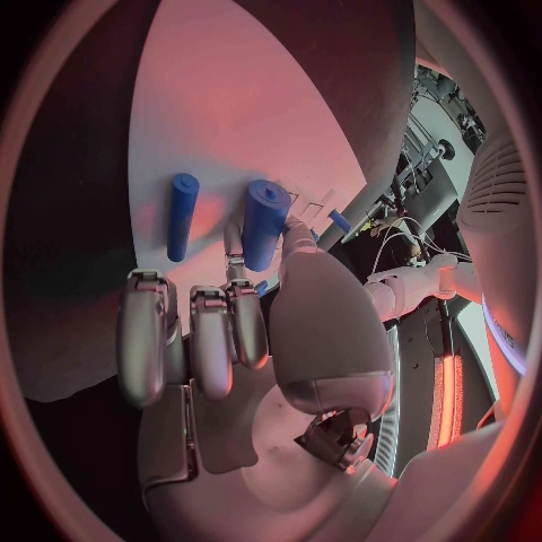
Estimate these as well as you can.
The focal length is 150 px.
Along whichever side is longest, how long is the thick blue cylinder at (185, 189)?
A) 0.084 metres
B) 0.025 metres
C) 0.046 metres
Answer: C) 0.046 metres
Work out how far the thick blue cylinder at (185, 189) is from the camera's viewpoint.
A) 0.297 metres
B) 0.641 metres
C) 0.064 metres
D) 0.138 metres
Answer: C) 0.064 metres
